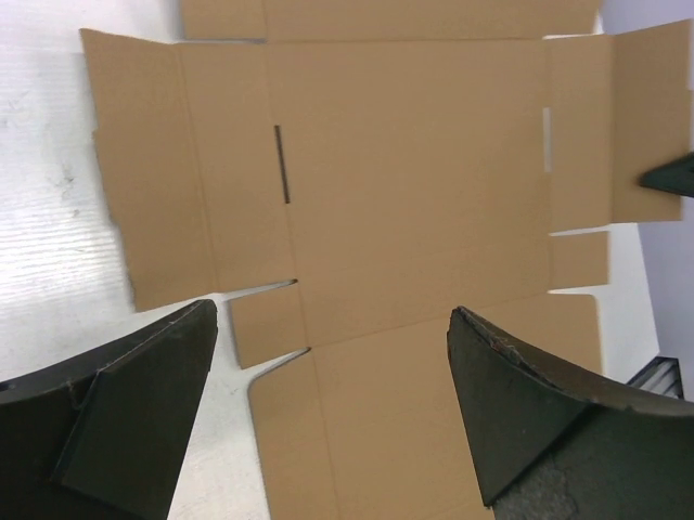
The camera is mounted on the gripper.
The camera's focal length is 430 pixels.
Comparing how far the spot at pixel (x=95, y=466) and the spot at pixel (x=184, y=309) are from the camera, the farther is the spot at pixel (x=184, y=309).
In the real scene, the spot at pixel (x=521, y=412) and the spot at pixel (x=221, y=242) are separated by 27.7 centimetres, point to point.
Judging by eye, the spot at pixel (x=246, y=199) is 33.9 centimetres from the camera.
Of the two, the spot at pixel (x=221, y=242) and the spot at pixel (x=45, y=144), the one nearest the camera is the spot at pixel (x=45, y=144).
